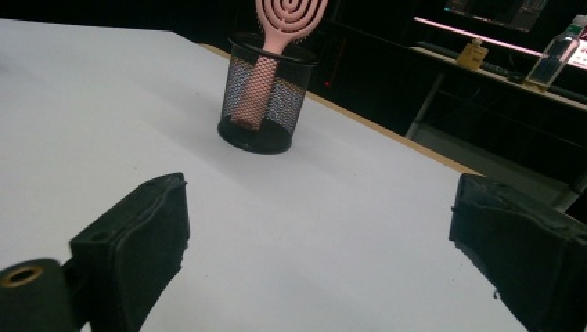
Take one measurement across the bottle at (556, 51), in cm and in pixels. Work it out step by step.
Physical size ~ 7.5 cm
Edges: (549, 46), (568, 59)
Apparent size = sqrt((568 - 549)**2 + (59 - 46)**2) = 23 px
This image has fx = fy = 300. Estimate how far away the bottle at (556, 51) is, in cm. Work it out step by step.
Depth = focal length * physical size / apparent size = 300 * 7.5 / 23 = 97.8 cm
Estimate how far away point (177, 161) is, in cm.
25.7
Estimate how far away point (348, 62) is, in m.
1.84
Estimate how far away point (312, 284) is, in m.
0.19
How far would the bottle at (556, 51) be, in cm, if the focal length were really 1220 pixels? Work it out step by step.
Depth = focal length * physical size / apparent size = 1220 * 7.5 / 23 = 397.8 cm
